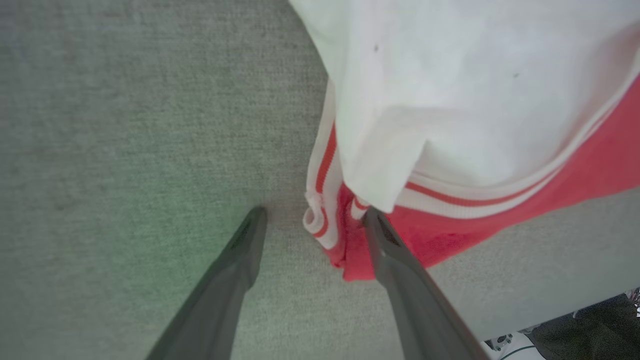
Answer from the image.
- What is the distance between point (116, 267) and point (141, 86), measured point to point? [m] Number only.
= 0.077
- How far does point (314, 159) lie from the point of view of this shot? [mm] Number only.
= 97
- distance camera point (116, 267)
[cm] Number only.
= 10.1
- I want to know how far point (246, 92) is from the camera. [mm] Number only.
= 86
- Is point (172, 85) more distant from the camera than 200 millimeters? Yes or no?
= No.
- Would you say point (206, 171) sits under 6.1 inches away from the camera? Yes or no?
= Yes.
